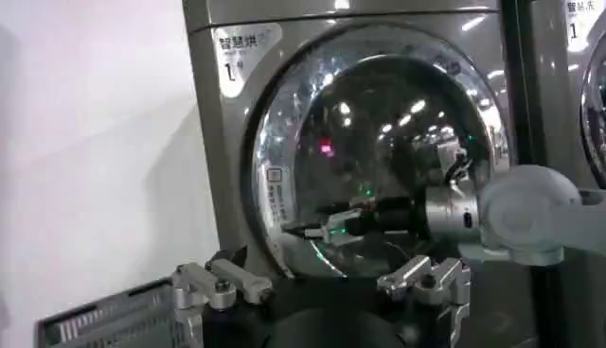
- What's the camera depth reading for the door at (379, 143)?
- 62.7 centimetres
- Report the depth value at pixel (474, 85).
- 65.4 centimetres
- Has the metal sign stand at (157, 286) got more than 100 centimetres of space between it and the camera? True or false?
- I'd need a view that shows the metal sign stand, and this one doesn't.
